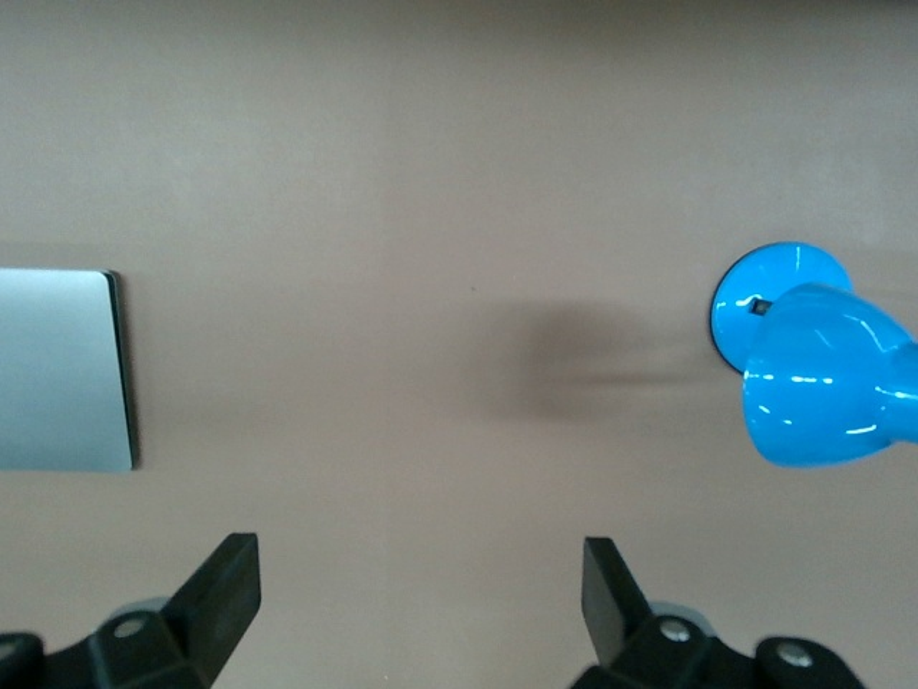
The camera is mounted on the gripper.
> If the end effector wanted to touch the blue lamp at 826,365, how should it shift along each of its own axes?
Right by 0.220 metres / up by 0.032 metres / forward by 0.152 metres
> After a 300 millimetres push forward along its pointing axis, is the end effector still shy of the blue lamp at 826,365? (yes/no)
No
